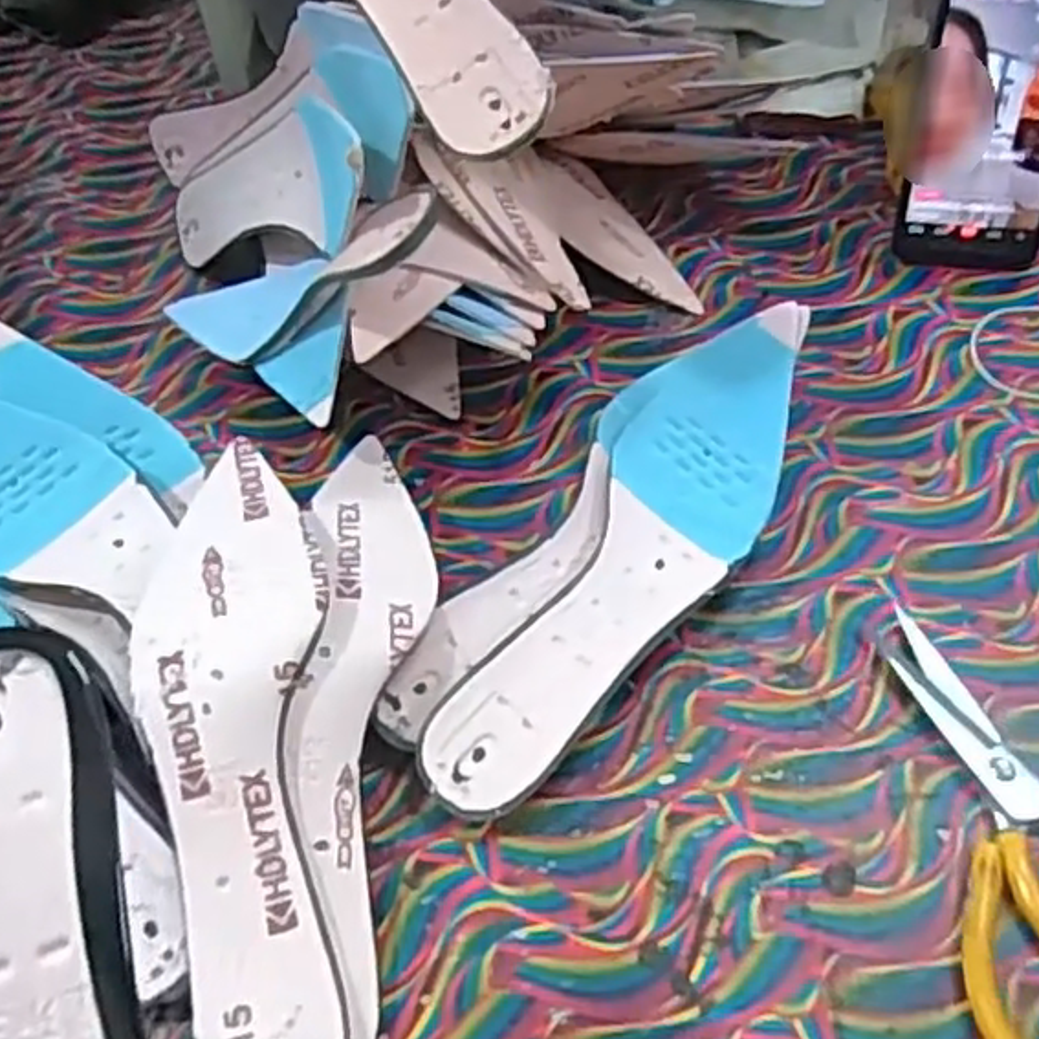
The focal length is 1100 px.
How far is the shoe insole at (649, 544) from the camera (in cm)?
47.5
